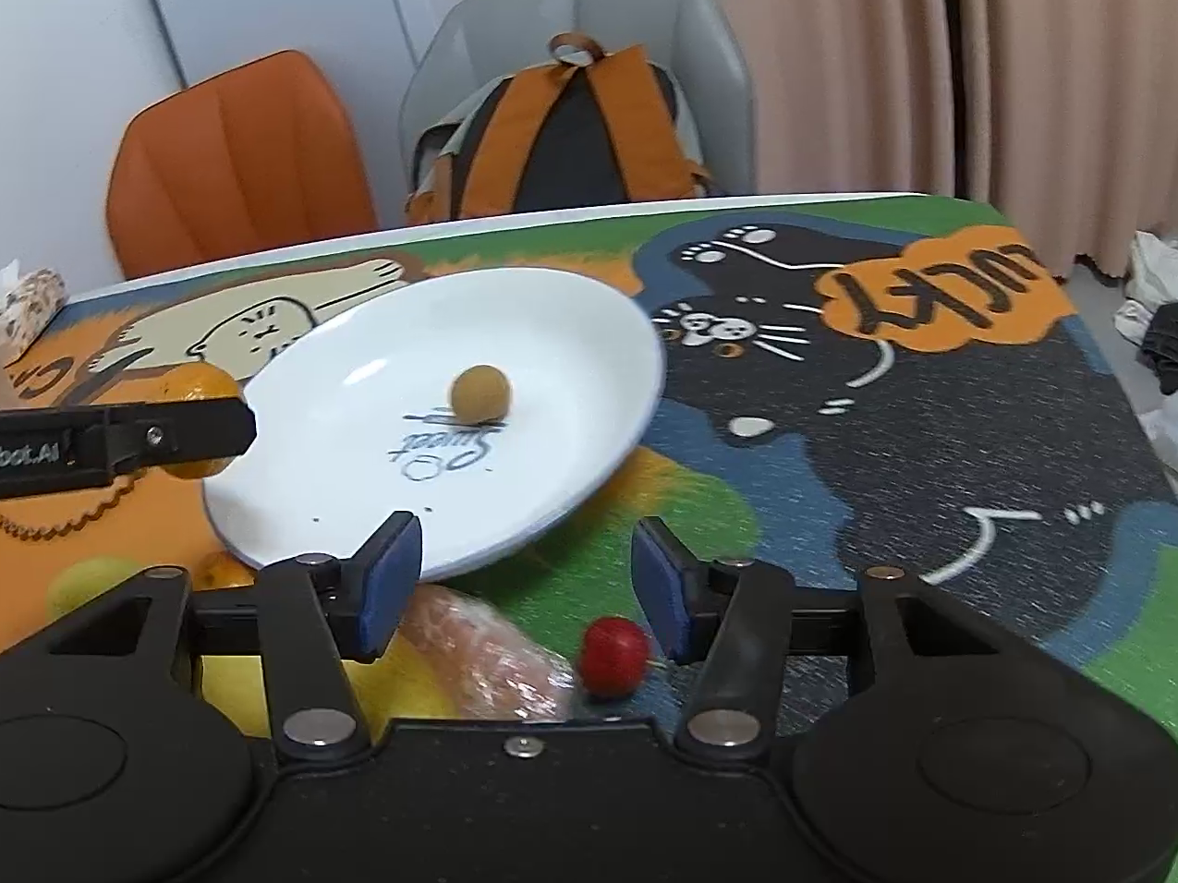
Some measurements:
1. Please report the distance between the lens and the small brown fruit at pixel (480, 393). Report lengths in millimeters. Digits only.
306
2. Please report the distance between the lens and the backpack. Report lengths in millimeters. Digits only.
730
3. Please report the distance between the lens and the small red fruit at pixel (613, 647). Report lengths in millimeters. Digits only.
190
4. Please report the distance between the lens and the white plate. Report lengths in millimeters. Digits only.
333
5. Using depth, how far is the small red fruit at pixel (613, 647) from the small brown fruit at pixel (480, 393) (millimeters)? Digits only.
143
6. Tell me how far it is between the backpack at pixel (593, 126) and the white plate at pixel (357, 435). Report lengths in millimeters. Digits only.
522
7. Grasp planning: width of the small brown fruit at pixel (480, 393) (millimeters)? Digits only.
27
